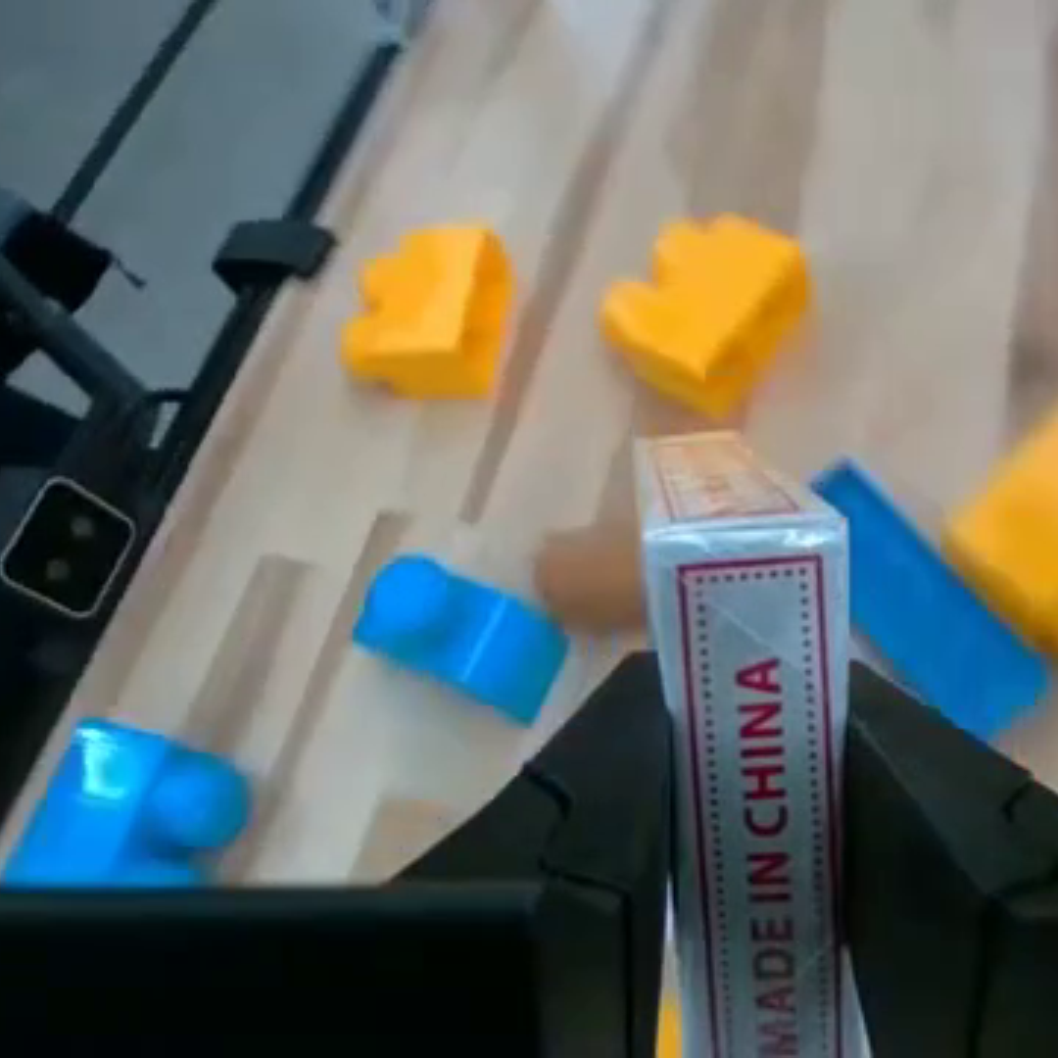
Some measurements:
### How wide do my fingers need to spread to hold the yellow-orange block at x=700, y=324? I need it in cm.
roughly 5.7 centimetres

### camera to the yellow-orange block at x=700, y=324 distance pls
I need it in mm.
roughly 337 millimetres

